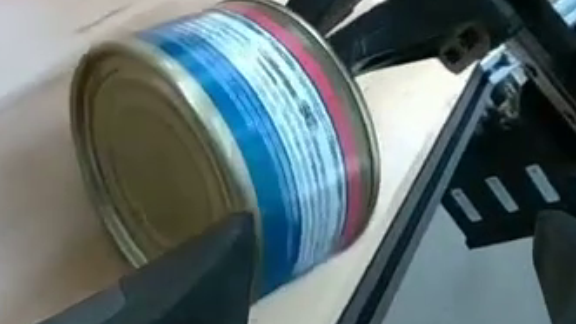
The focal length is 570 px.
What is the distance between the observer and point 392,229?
0.265 m

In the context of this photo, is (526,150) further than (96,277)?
Yes

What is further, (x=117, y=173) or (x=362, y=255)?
(x=362, y=255)

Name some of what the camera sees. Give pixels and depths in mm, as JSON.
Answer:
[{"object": "blue-labelled tin", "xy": [239, 148], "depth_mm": 120}]

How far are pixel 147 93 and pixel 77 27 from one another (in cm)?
7.7

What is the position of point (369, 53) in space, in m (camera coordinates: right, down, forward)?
(0.024, -0.032, 0.164)

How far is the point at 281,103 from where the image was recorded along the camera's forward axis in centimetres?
12.7

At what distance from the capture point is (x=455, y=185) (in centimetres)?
56.8

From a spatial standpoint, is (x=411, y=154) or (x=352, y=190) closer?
(x=352, y=190)

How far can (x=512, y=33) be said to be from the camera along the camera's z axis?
0.508ft

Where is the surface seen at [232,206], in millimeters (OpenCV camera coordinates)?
(-12, 9, 123)

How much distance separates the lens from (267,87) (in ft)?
0.417

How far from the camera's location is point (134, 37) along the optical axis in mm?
132

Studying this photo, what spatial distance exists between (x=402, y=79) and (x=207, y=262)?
9.58 inches

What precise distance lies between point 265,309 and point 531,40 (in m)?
0.129

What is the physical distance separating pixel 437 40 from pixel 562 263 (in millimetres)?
95

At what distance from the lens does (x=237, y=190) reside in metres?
0.121

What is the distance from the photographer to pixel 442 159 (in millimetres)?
310
